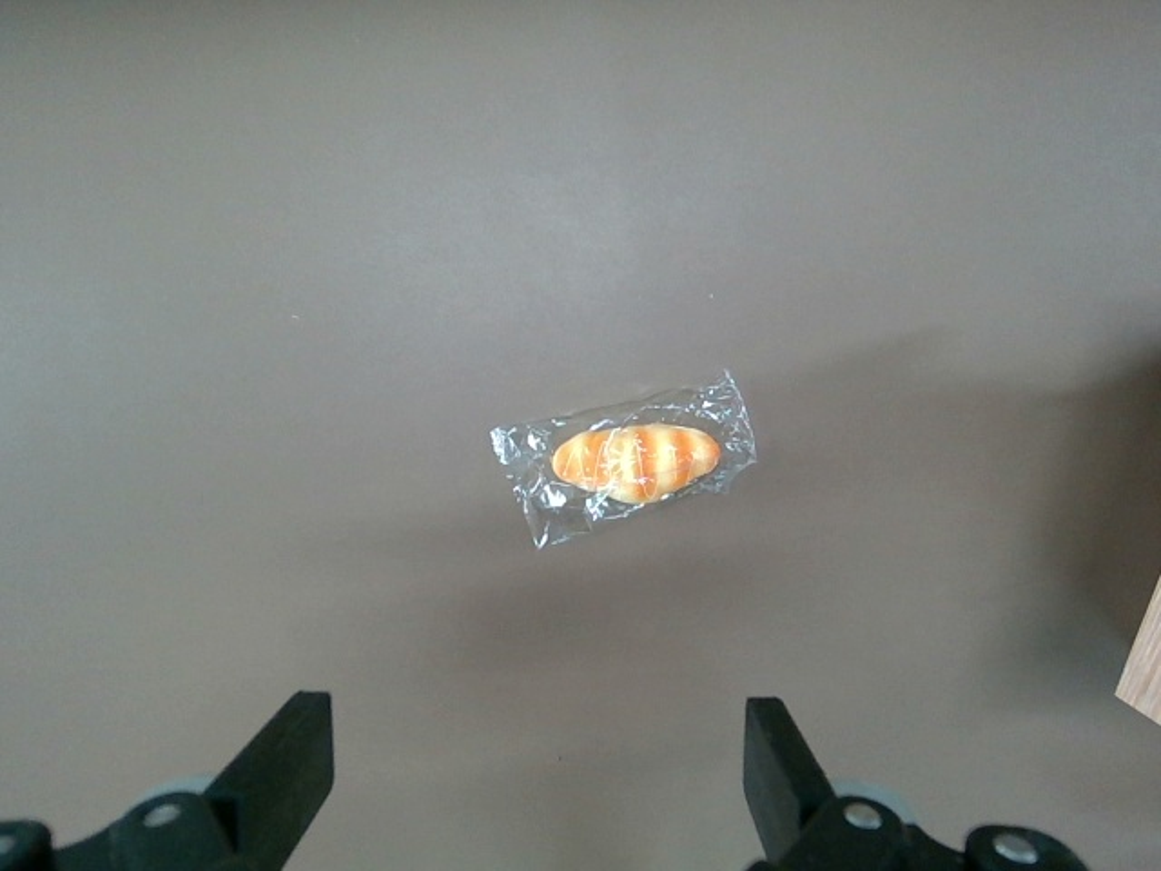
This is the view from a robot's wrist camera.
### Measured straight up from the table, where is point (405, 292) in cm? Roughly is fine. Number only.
0

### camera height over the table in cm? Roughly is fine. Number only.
58

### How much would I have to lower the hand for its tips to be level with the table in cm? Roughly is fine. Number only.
42

